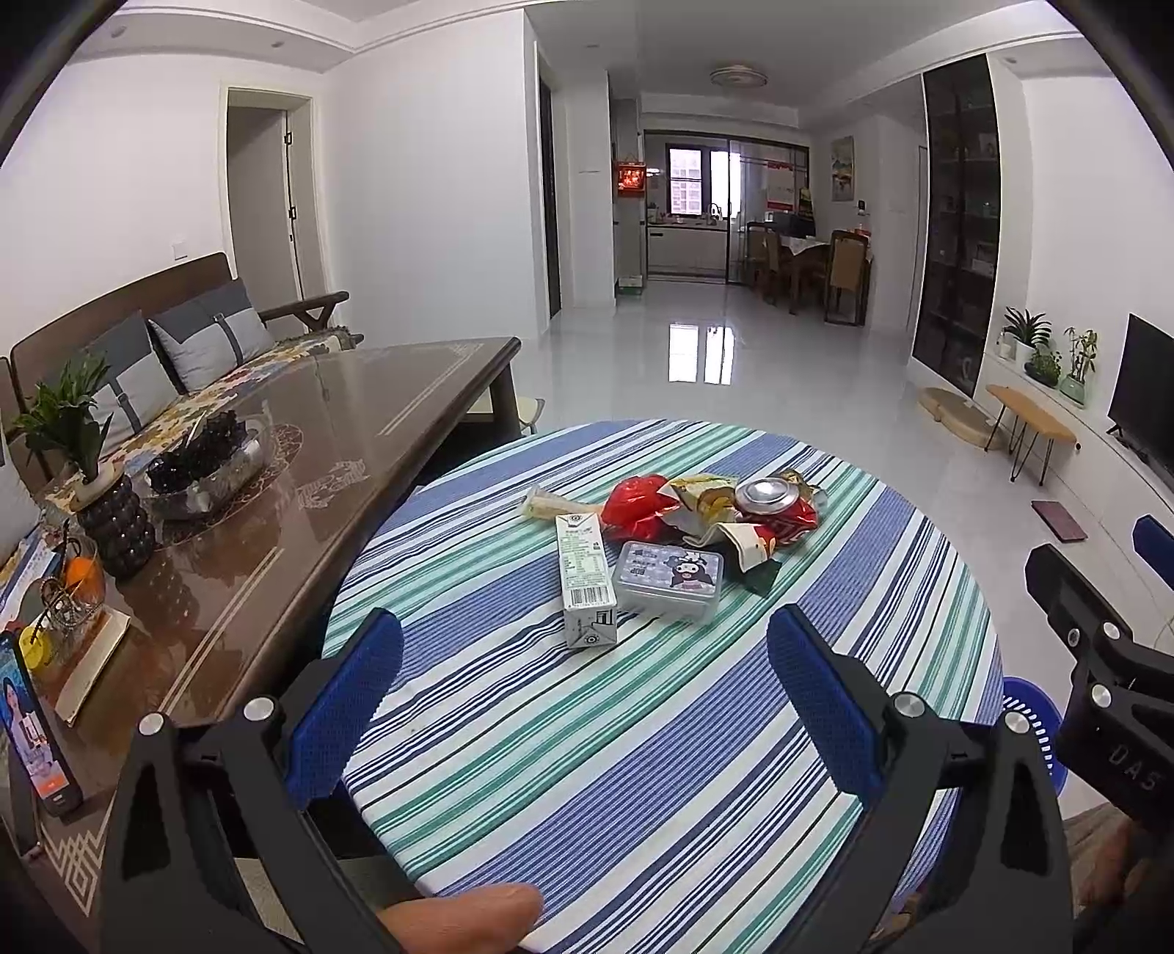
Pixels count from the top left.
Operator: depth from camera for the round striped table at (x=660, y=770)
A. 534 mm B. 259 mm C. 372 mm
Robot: B.
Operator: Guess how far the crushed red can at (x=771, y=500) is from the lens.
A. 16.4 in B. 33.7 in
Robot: A.
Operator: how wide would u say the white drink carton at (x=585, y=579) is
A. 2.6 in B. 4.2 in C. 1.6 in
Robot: C.
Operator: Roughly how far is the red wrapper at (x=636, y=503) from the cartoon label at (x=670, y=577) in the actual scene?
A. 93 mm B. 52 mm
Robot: A.
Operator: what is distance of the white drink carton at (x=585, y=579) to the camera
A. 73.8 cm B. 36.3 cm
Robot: B.
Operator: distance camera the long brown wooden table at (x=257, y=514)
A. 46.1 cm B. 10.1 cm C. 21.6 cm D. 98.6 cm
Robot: A.
